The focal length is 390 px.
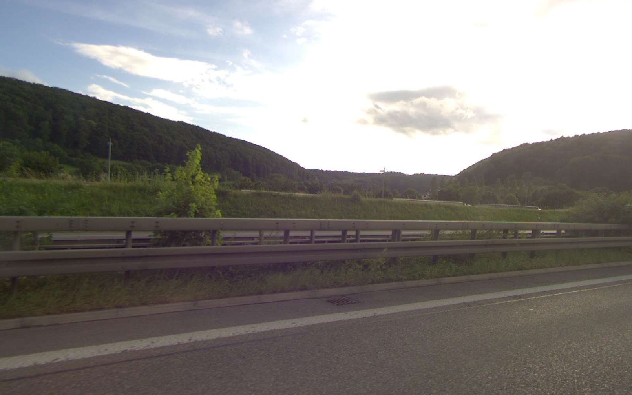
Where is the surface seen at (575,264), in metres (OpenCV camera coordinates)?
(7.33, 1.84, 10.94)

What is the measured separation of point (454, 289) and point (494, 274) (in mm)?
2273

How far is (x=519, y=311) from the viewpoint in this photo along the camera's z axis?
19.6ft

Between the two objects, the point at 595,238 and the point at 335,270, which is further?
the point at 595,238

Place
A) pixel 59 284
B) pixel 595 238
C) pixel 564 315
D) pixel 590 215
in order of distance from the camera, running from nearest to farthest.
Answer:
pixel 59 284, pixel 564 315, pixel 595 238, pixel 590 215

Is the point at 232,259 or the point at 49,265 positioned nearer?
the point at 49,265

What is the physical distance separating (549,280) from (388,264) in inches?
145

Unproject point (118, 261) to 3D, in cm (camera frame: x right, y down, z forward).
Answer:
(-278, 86, 540)

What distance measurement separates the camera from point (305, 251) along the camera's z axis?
6916 millimetres

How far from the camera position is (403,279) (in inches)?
303

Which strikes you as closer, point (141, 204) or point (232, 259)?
point (232, 259)

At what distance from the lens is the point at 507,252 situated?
10776mm

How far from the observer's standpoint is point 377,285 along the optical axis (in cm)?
725

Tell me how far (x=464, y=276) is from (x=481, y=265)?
1.07 metres

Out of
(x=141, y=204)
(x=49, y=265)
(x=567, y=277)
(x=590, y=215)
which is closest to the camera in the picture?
(x=49, y=265)

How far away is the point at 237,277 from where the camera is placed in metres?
6.56

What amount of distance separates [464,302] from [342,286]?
2.05m

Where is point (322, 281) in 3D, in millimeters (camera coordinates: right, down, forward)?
(118, 1459, 6940)

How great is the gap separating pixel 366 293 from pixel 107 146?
3229 cm

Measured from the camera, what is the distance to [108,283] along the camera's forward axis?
560 cm

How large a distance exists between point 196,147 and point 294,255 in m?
2.65

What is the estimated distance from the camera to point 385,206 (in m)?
36.7

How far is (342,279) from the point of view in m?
7.06
